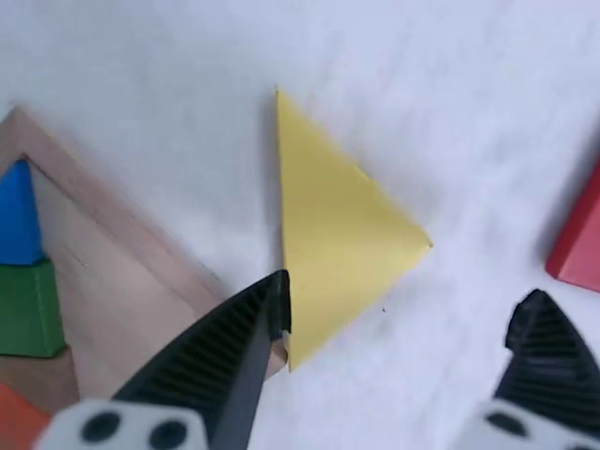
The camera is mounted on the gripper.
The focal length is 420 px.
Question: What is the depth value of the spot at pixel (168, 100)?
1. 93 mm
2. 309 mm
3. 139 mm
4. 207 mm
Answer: 3. 139 mm

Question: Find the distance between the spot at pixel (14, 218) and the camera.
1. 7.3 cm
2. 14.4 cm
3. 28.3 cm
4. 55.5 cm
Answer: 2. 14.4 cm

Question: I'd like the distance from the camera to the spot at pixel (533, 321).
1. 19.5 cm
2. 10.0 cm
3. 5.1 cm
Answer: 2. 10.0 cm

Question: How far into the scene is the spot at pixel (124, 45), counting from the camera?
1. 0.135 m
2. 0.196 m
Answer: 1. 0.135 m

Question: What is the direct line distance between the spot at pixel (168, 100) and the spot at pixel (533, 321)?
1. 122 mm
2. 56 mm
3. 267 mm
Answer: 1. 122 mm

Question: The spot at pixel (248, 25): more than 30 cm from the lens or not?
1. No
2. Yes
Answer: 1. No

